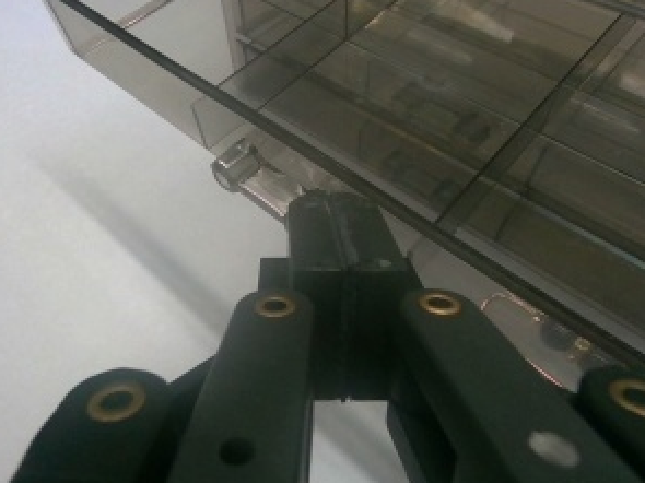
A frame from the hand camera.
Q1. Estimate how far from the lens the point at (7, 25) is. Give it in centimeters.
A1. 30.0 cm.

Q2. Compare the depth of the point at (252, 304) and the point at (38, 326). Which is farther?
A2. The point at (38, 326).

Q3. what depth is the point at (383, 274) at
Give it in centimeters.
A3. 8.1 cm.

Q4. Would the point at (77, 184) be more than 10 cm from the camera in this shot? Answer yes or no.
A4. Yes.

Q5. Which of the point at (401, 285) and the point at (202, 197) is at the front, depth-wise?
A5. The point at (401, 285).

Q6. If you stretched a string from the point at (401, 285) straight to the point at (252, 304), how long would it be (centimeters)?
A6. 2.6 cm.

